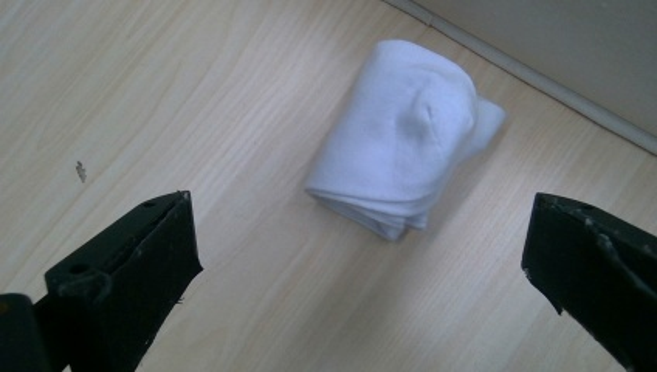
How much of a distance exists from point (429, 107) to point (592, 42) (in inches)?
3.17

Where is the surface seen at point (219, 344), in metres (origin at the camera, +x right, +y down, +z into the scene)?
(-0.063, 0.093, 0.194)

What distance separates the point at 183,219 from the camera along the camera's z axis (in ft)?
0.271

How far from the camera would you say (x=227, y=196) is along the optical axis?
211 millimetres

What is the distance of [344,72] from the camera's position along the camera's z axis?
0.712ft

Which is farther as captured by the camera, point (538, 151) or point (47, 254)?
point (47, 254)

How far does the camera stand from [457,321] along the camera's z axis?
182 millimetres

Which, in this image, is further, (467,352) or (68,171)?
(68,171)

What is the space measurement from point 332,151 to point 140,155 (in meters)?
0.138

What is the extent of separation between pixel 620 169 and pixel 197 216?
0.249m

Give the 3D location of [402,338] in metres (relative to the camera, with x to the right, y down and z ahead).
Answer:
(0.041, 0.084, 0.184)

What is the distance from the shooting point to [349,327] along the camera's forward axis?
0.616ft

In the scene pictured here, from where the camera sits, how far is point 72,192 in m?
0.224

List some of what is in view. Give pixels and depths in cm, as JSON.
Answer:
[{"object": "cloth", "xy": [402, 140], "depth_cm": 16.1}]

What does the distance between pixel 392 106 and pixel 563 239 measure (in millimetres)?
103

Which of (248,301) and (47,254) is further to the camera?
(47,254)

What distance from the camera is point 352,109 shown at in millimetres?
172

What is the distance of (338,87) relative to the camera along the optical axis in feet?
0.708
